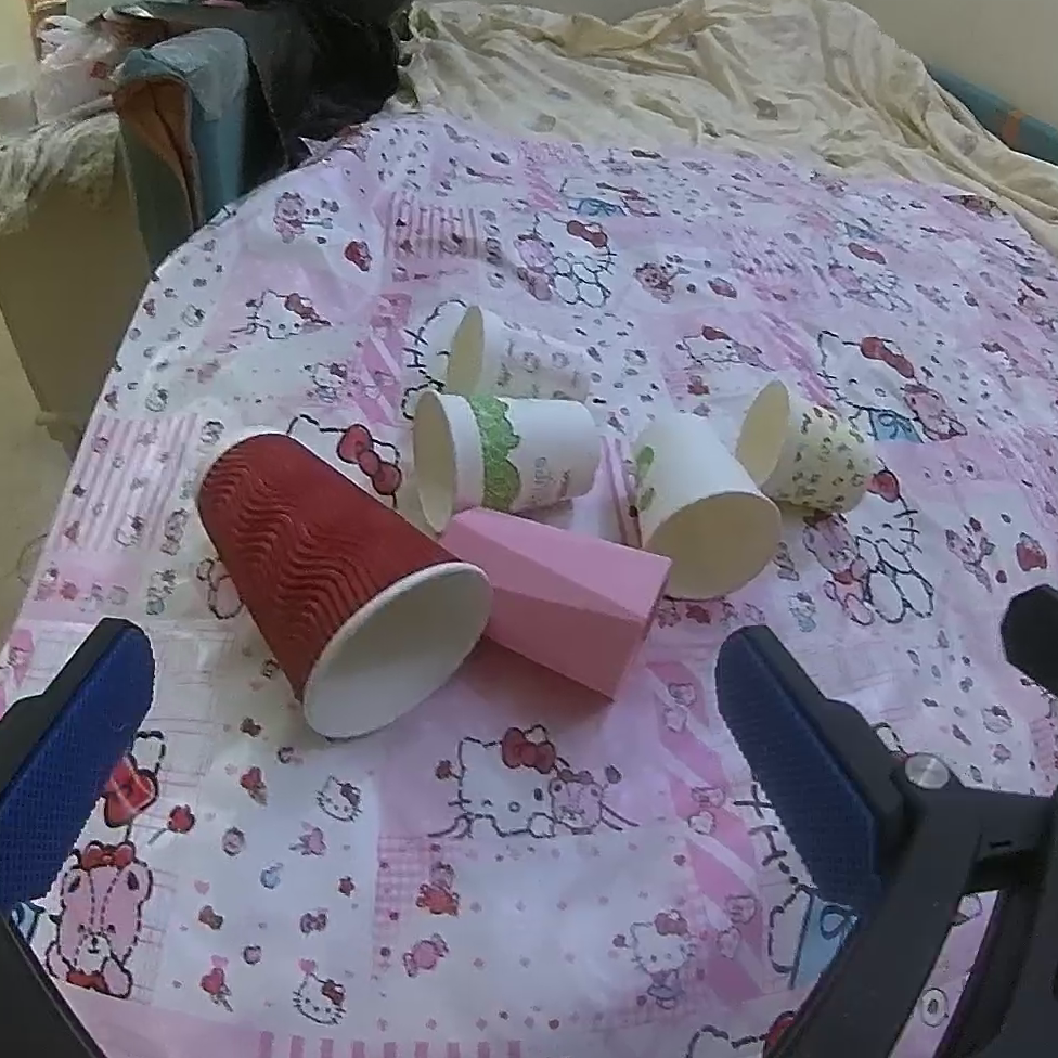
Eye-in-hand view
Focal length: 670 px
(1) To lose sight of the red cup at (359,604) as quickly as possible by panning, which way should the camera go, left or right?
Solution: Right
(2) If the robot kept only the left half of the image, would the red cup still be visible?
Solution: Yes
